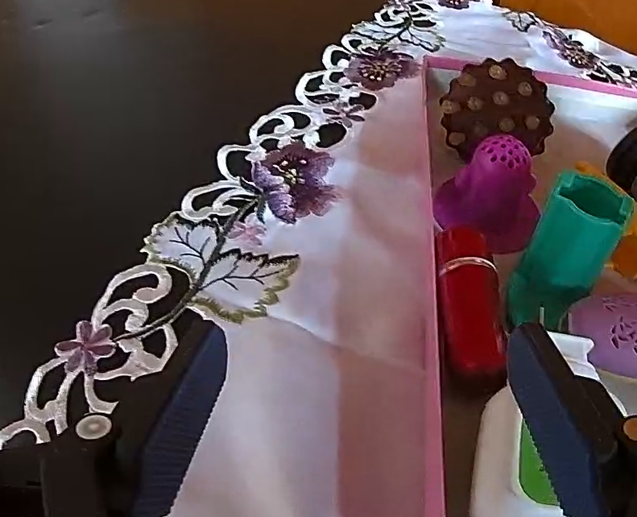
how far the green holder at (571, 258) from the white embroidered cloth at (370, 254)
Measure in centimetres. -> 9.1
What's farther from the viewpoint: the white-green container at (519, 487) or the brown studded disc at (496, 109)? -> brown studded disc
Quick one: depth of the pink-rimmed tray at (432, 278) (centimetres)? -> 18.4
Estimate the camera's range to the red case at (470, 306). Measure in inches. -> 7.2
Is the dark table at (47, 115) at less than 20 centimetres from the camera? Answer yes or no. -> No.
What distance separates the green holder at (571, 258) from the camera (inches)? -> 7.2
